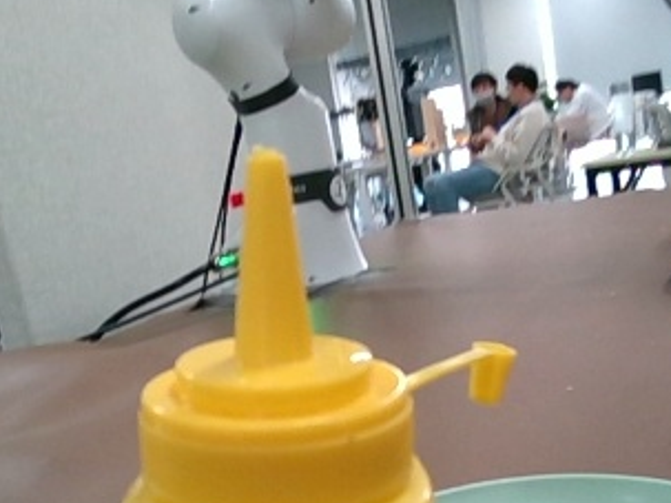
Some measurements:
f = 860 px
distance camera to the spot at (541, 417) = 0.508 metres
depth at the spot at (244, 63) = 1.055 metres
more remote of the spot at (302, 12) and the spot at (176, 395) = The spot at (302, 12)
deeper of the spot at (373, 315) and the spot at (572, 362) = The spot at (373, 315)
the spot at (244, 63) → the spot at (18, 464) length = 0.601 metres
